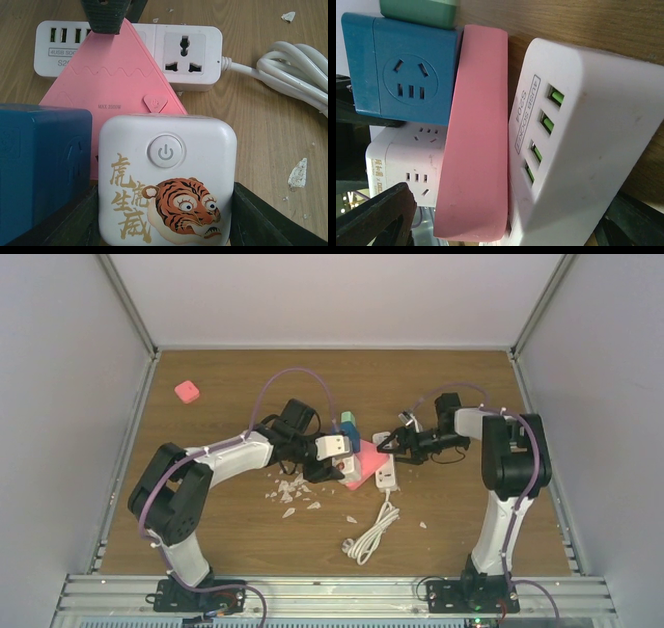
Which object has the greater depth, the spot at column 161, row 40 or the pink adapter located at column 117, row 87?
the spot at column 161, row 40
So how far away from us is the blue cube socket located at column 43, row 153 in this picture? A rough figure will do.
9 centimetres
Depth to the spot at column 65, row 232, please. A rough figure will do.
6 centimetres
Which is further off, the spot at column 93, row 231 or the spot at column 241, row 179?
the spot at column 241, row 179
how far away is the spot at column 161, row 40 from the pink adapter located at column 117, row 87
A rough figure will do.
6 centimetres
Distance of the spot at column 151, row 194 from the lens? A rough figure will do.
8 centimetres
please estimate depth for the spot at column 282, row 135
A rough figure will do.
18 centimetres
